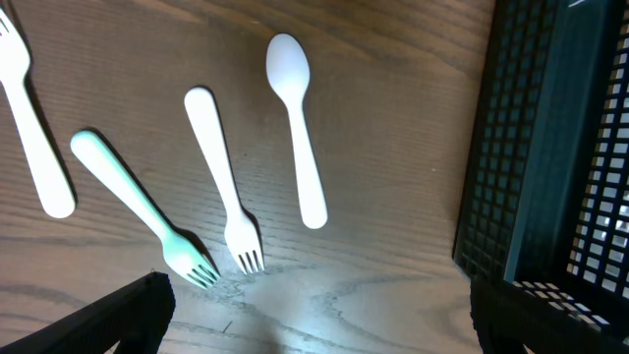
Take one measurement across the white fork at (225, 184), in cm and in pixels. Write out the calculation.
Real size ≈ 16.0 cm
Edges: (196, 88), (252, 272)
Size in the image = √((252 - 196)² + (272 - 88)²) = 192 px
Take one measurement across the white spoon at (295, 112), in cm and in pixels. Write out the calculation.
Real size ≈ 16.2 cm
Edges: (280, 35), (319, 227)
Size in the image = √((319 - 280)² + (227 - 35)²) = 196 px
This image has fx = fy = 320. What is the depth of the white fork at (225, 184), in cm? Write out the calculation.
Distance = focal length × real size / size in the image = 320 × 16.0 / 192 = 26.7 cm
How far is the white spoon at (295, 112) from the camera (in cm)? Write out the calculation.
Distance = focal length × real size / size in the image = 320 × 16.2 / 196 = 26.4 cm
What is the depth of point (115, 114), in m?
0.25
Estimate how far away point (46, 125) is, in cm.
24.4
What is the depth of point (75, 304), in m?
0.27
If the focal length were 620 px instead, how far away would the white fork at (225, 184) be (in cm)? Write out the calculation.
Distance = focal length × real size / size in the image = 620 × 16.0 / 192 = 51.7 cm
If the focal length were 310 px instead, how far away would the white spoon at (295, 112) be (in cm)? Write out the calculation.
Distance = focal length × real size / size in the image = 310 × 16.2 / 196 = 25.6 cm
